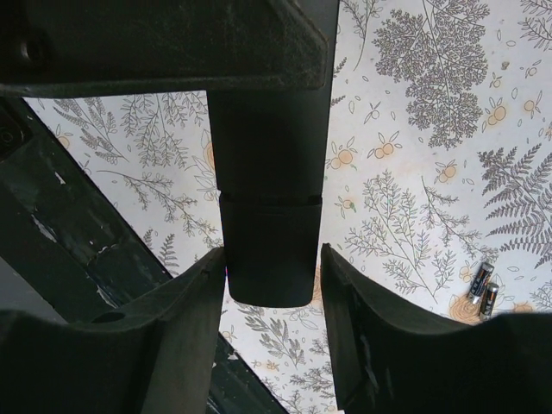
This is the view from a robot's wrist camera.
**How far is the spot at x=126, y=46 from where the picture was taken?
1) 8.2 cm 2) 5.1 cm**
1)

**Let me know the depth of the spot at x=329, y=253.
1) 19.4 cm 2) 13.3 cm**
2)

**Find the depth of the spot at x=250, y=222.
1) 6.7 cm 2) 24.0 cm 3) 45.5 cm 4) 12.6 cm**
4)

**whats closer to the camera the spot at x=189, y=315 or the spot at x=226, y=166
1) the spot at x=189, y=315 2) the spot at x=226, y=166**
1)

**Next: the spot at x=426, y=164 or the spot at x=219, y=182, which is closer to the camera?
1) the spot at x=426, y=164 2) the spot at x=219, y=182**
2)

